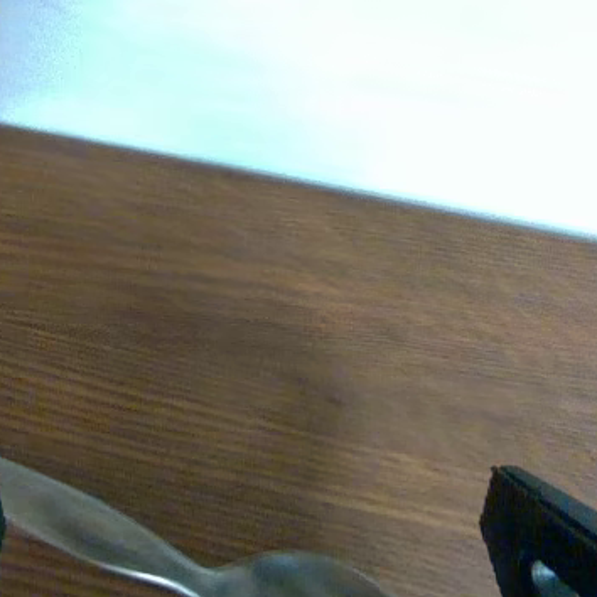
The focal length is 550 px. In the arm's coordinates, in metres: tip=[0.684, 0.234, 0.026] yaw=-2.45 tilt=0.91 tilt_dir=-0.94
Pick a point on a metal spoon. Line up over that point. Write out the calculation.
Metal spoon: at (280, 579)
Going straight down, the gripper lands at: (231, 513)
Offset right in the image ≈ 0.011 m
Offset up in the image ≈ -0.014 m
Image right, in the arm's axes = (cos(yaw), sin(yaw)) = (cos(-2.45), sin(-2.45)) = (-0.770, -0.638)
Image up, in the arm's axes = (-sin(yaw), cos(yaw)) = (0.638, -0.770)
Move = offset right × image right + offset up × image up = 0.011 × (-0.770, -0.638) + (-0.014) × (0.638, -0.770) = (-0.017, 0.004) m
Target = tip + move = (0.684, 0.234) + (-0.017, 0.004) = (0.667, 0.238) m
Distance to move = √((-0.017)² + 0.004²) = 0.017 m
Lined up to begin with (within 0.02 m)? 0.017 < 0.02, so yes
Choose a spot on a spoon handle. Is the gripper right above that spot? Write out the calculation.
Spoon handle: at (51, 508)
Going straight down, the gripper lands at: (231, 513)
Offset right in the image ≈ -0.039 m
Offset up in the image ≈ 0.000 m
Image right, in the arm's axes = (cos(yaw), sin(yaw)) = (cos(-2.45), sin(-2.45)) = (-0.770, -0.638)
Image up, in the arm's axes = (-sin(yaw), cos(yaw)) = (0.638, -0.770)
Move = offset right × image right + offset up × image up = -0.039 × (-0.770, -0.638) + 0.000 × (0.638, -0.770) = (0.030, 0.025) m
Target = tip + move = (0.684, 0.234) + (0.030, 0.025) = (0.714, 0.259) m
Distance to move = √(0.030² + 0.025²) = 0.039 m
Lined up (within 0.02 m)? 0.039 ≥ 0.02, so no
